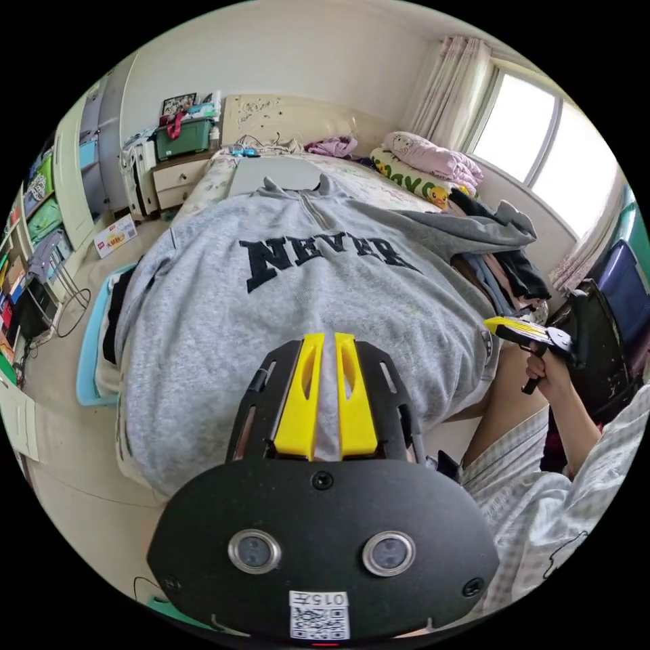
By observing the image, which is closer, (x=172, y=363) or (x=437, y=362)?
(x=172, y=363)

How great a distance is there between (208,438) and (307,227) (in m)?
0.377

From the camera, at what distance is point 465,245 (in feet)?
1.214

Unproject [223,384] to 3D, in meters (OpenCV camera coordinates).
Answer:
(-0.096, 0.050, 0.156)

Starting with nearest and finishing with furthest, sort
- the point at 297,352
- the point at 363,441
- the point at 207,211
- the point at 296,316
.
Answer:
the point at 363,441 < the point at 297,352 < the point at 296,316 < the point at 207,211

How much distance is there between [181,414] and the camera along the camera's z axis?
0.421 ft

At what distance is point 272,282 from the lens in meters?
0.236

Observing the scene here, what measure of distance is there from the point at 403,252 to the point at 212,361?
40.6cm

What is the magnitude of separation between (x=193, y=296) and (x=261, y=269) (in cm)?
10.0

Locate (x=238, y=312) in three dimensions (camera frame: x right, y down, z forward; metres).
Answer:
(-0.101, -0.021, 0.201)

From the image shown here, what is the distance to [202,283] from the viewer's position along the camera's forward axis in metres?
0.198

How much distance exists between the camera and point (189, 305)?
0.585 feet

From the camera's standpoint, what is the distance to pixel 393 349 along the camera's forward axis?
215mm

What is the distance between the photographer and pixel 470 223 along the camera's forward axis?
0.350 meters

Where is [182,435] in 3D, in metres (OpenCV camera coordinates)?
(-0.129, 0.092, 0.123)

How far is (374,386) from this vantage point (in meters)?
0.084

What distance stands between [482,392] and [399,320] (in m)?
0.267

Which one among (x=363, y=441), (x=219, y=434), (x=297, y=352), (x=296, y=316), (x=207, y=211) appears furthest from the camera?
(x=207, y=211)

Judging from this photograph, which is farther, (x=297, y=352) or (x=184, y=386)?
(x=184, y=386)

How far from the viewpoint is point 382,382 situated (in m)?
0.086

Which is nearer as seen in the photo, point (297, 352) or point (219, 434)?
point (297, 352)

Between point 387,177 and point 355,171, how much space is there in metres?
0.360

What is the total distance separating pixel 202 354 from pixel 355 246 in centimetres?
31.0
